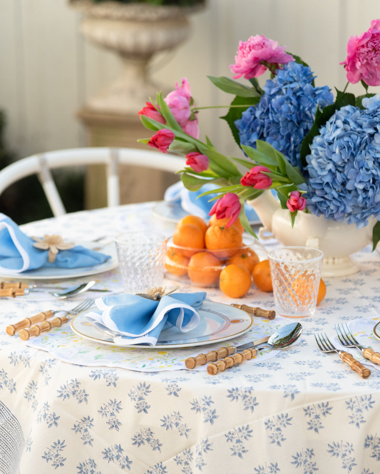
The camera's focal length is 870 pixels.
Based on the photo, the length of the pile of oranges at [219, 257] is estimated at 0.28 meters.
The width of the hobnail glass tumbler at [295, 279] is 0.08 meters.
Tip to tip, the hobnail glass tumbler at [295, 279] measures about 0.11 meters.
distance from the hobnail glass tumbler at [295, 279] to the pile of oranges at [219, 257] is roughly 0.18 meters
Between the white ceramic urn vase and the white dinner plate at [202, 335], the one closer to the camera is the white dinner plate.
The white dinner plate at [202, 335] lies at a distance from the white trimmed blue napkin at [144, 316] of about 0.09 meters.
